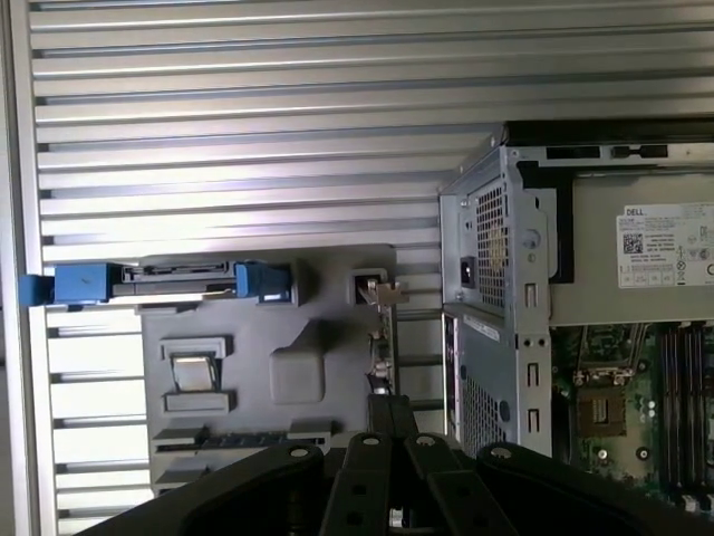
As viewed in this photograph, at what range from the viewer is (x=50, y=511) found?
1.247 feet

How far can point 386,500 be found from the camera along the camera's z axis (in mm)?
85

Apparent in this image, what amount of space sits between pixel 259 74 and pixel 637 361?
39.9cm

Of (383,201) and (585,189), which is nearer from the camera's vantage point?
(585,189)

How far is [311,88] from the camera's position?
1.236ft

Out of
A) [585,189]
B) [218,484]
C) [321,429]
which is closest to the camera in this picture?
[218,484]

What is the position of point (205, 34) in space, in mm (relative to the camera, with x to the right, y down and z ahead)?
(-131, -205, 376)

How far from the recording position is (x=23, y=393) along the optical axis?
37.9 cm

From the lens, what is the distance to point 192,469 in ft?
1.22

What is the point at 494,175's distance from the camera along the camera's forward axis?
26.8 centimetres

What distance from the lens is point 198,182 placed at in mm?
378

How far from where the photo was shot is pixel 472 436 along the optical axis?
291 mm

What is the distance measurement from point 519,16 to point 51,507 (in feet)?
1.93

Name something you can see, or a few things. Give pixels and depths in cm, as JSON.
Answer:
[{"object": "grey fixture", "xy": [325, 280], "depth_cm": 37.4}, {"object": "ram", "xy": [240, 439], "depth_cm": 36.6}]

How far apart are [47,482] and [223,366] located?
188 millimetres

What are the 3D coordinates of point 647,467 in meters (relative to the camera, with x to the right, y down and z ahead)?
(0.247, 0.166, 0.371)

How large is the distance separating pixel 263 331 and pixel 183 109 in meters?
0.20

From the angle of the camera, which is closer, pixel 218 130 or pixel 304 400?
pixel 304 400
